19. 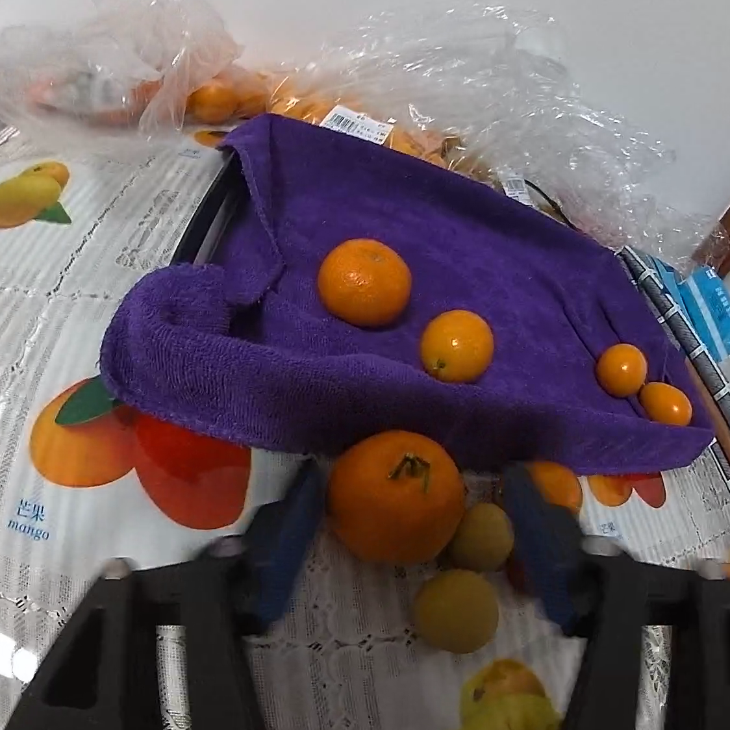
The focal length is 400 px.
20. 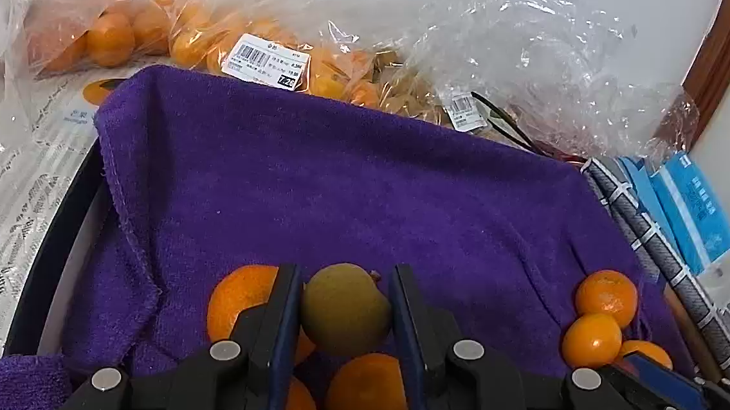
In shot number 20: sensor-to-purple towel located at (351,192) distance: 22.7 cm
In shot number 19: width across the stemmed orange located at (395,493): 4.1 cm
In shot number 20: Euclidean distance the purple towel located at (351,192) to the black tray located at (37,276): 16.9 cm
